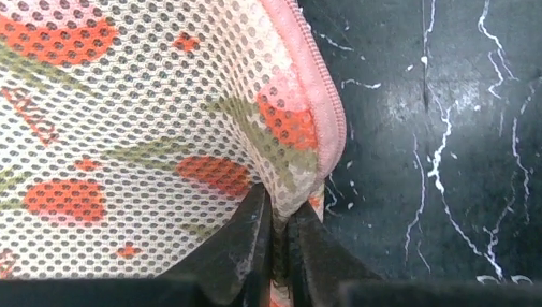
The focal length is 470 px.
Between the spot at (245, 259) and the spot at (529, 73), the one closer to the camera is the spot at (245, 259).
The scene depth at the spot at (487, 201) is 0.17 m.
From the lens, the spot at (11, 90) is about 0.14 m away.
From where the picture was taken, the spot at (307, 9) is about 0.15 m away.
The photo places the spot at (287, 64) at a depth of 0.12 m.
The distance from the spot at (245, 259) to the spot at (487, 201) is 0.11 m.
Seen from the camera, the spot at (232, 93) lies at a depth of 0.14 m.
